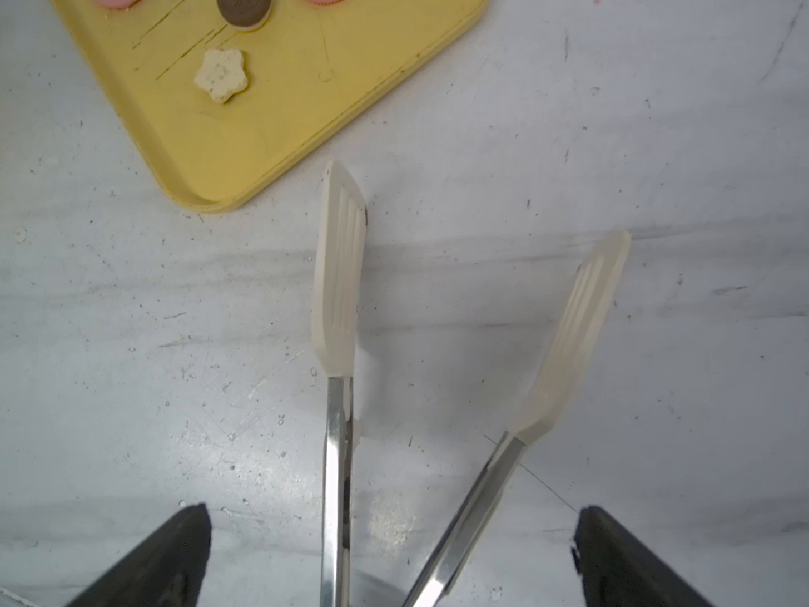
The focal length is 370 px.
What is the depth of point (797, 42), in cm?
19.6
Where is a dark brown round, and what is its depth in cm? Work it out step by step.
Pixel: (241, 6)
Opposite edges: (217, 4), (271, 4)
Size in pixels = 271 - 217 = 54 px
True size ≈ 3.3 cm
Depth = focal length · true size / size in pixels = 370 · 3.3 / 54 = 22.6 cm
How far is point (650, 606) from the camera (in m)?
0.066
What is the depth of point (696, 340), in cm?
18.6
